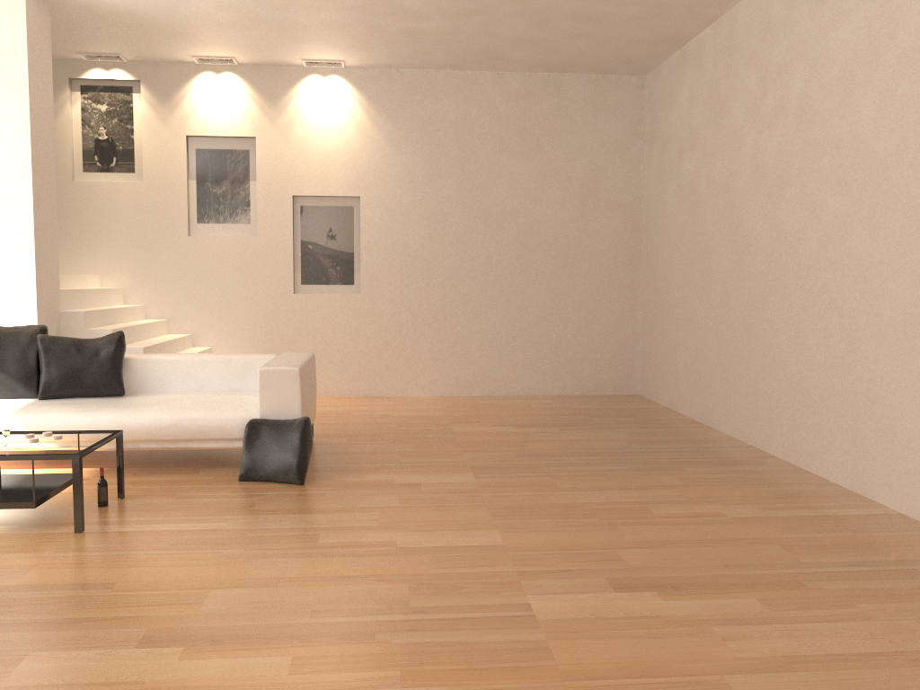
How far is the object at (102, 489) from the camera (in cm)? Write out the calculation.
Edge pixels: (102, 466), (103, 507)
Physical size ≈ 24.2 cm
Size in the image = √((103 − 102)² + (507 − 466)²) = 41 px
Focal length ≈ 800 px
Depth = focal length × physical size / size in the image = 800 × 24.2 / 41 = 472.2 cm
